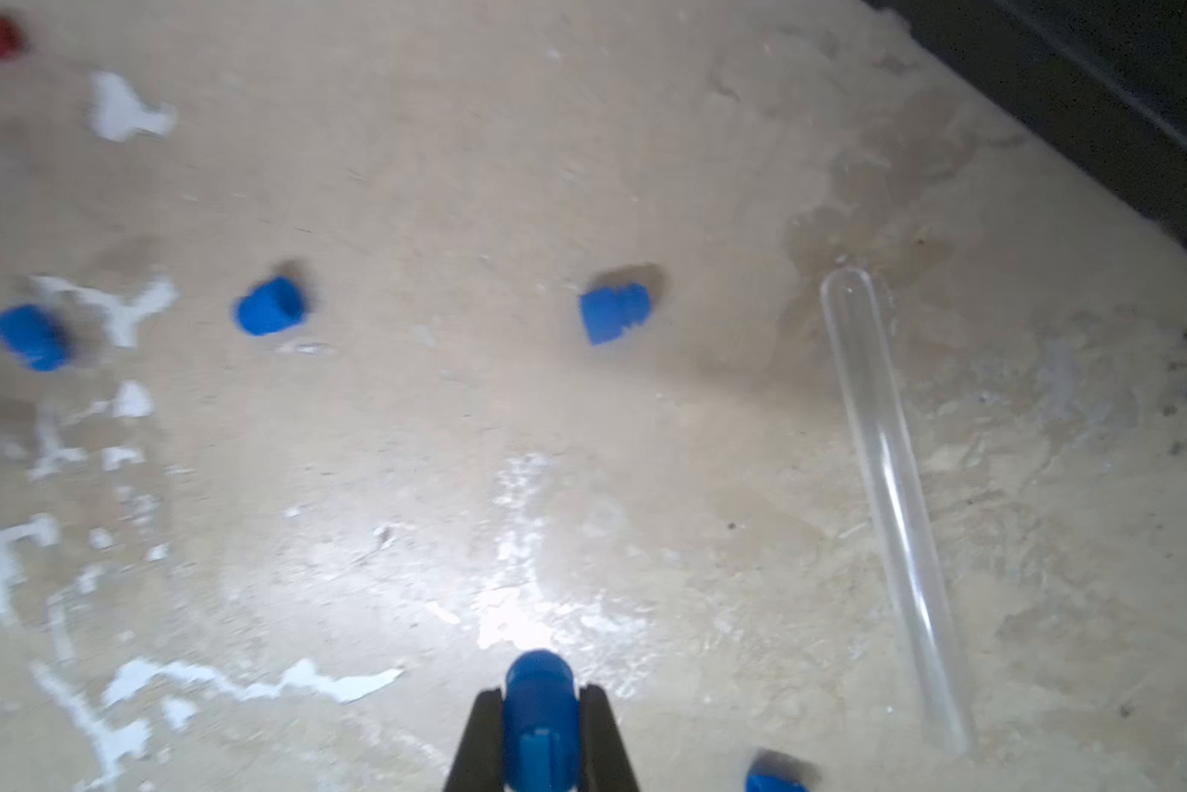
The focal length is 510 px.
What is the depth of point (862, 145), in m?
0.150
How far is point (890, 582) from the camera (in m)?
0.170
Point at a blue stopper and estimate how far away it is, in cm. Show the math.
Location: (542, 706)
Edges: (504, 724), (578, 724)
Span in pixels = 578 - 504 = 74 px
True span: about 1.3 cm
Distance = focal length * true span / span in pixels = 510 * 1.3 / 74 = 9.0 cm
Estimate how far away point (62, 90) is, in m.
0.181
